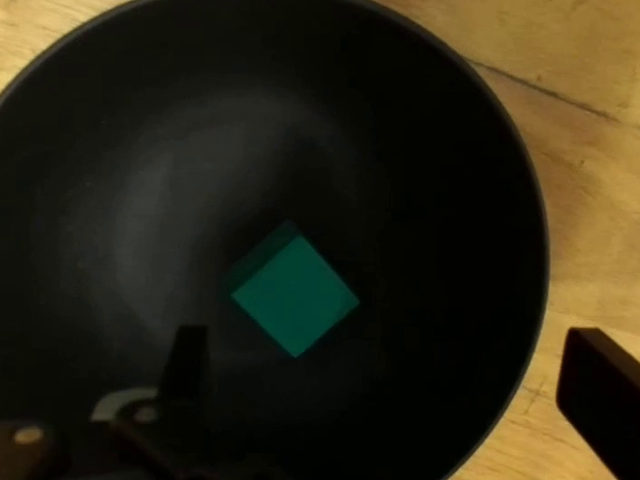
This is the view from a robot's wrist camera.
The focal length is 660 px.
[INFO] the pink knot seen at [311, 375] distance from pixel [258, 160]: no pink knot visible
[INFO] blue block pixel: [297, 298]
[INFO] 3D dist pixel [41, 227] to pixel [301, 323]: 0.091 meters
